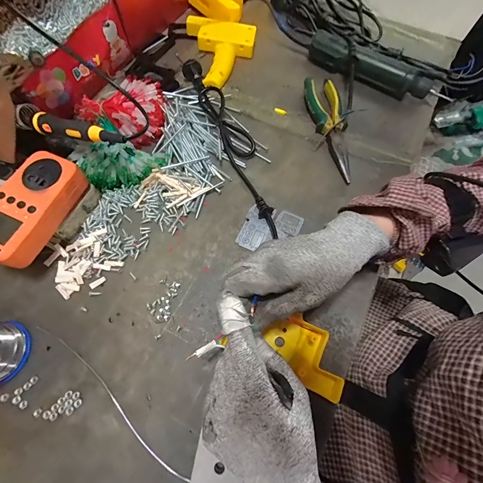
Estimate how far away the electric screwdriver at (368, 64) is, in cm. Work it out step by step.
Edges: (309, 45), (434, 89)
Real span across the view ≈ 22.8 cm
Apparent span = √((434 - 309)² + (89 - 45)²) = 133 px
Focal length ≈ 260 px
Distance = focal length × real span / apparent span = 260 × 22.8 / 133 = 44.6 cm
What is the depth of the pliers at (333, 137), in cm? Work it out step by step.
Edges: (322, 86), (350, 183)
Real span across the view ≈ 15.6 cm
Apparent span = √((350 - 322)² + (183 - 86)²) = 101 px
Distance = focal length × real span / apparent span = 260 × 15.6 / 101 = 40.2 cm
